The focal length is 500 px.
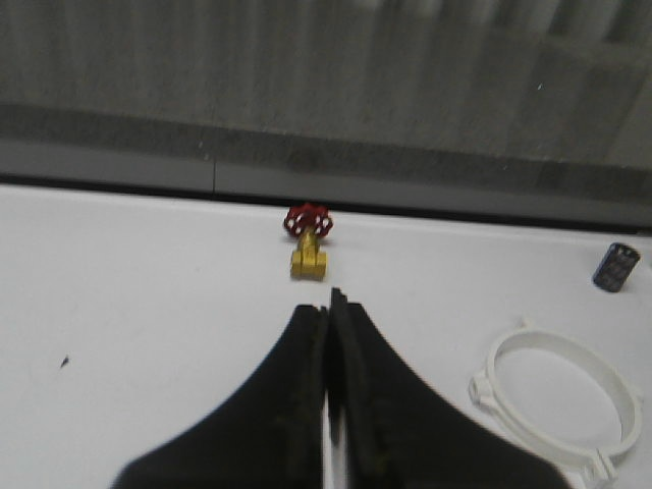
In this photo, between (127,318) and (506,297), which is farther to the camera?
(506,297)

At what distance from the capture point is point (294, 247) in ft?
1.757

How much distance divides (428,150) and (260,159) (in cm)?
18.7

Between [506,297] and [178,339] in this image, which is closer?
[178,339]

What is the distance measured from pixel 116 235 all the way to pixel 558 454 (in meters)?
0.437

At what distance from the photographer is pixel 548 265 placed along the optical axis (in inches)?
22.35

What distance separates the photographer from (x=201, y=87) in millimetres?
513

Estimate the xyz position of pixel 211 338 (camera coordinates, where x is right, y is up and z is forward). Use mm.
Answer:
(-97, -98, 419)

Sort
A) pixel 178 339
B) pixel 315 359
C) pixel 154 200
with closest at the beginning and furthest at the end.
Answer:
1. pixel 315 359
2. pixel 178 339
3. pixel 154 200

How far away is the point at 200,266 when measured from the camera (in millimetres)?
490

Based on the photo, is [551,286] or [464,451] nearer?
[464,451]

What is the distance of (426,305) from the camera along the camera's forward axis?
489 millimetres

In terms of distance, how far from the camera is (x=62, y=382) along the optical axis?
0.367 metres

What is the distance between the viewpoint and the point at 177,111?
527 millimetres

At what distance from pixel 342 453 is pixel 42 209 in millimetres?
537

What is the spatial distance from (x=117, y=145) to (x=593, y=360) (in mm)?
511

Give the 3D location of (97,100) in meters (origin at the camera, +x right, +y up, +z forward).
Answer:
(-0.235, 0.124, 0.515)

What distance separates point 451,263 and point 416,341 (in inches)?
5.15

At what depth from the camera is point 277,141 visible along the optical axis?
541 mm

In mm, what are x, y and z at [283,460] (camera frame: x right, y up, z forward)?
(-5, -29, 60)

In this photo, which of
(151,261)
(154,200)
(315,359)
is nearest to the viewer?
(315,359)

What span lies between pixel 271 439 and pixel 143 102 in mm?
513

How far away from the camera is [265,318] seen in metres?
0.446
